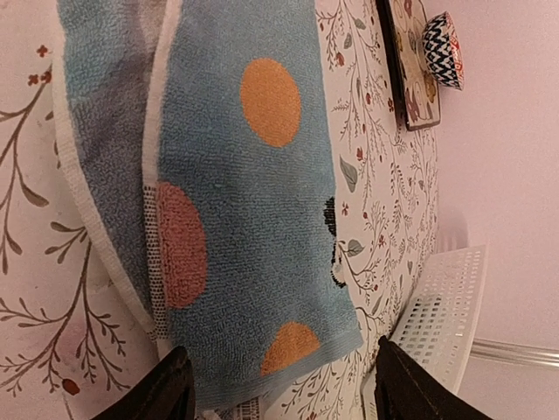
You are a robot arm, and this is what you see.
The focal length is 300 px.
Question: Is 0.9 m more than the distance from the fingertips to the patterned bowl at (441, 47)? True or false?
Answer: True

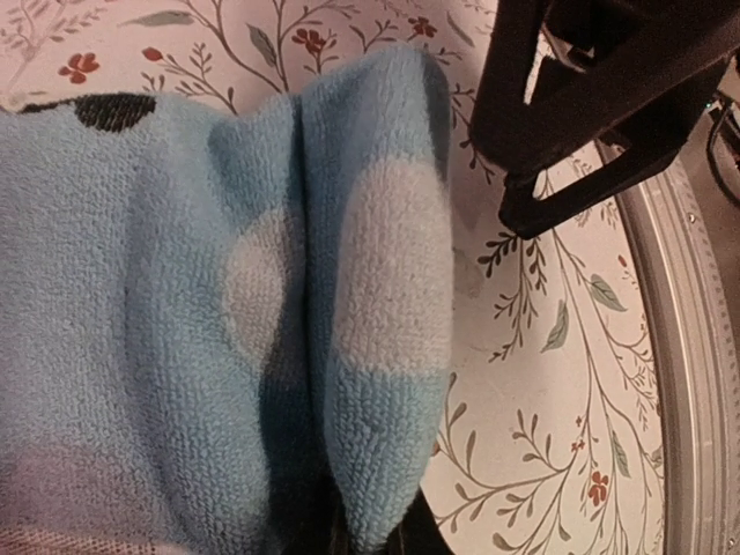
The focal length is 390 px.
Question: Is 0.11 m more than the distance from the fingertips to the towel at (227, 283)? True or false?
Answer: True

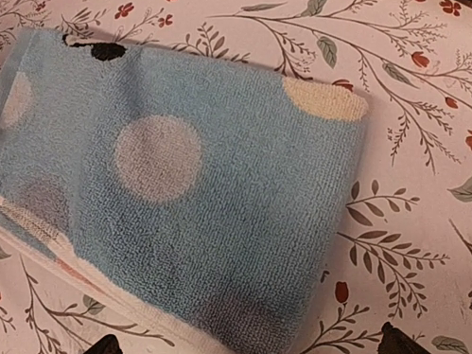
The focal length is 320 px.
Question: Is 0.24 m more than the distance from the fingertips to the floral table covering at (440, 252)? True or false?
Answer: True

